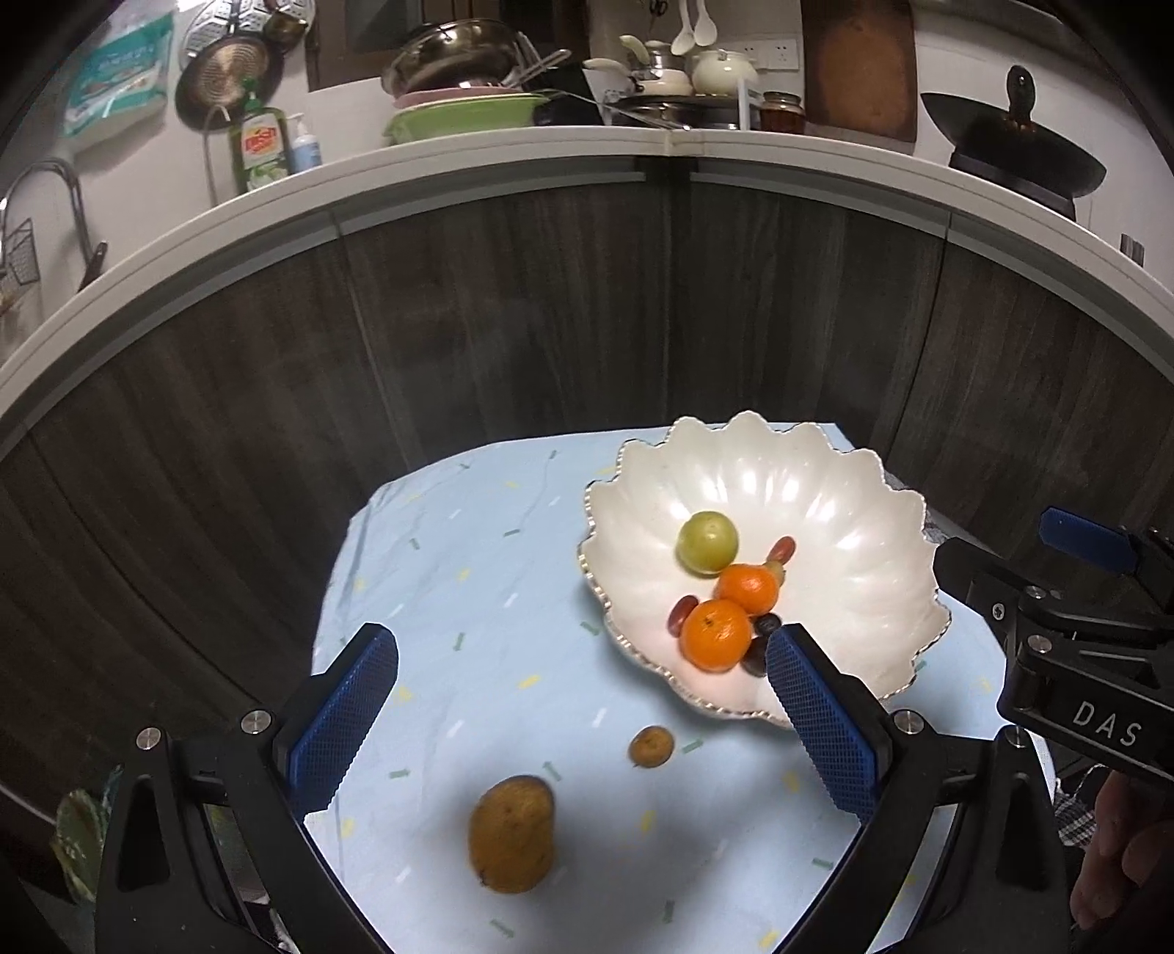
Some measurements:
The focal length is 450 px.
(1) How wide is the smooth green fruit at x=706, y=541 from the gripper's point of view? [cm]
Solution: 4.6 cm
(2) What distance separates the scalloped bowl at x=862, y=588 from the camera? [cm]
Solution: 31.0 cm
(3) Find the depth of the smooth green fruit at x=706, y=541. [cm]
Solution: 32.0 cm
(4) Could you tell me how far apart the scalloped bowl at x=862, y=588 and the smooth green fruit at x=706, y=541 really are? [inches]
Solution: 5.6 in
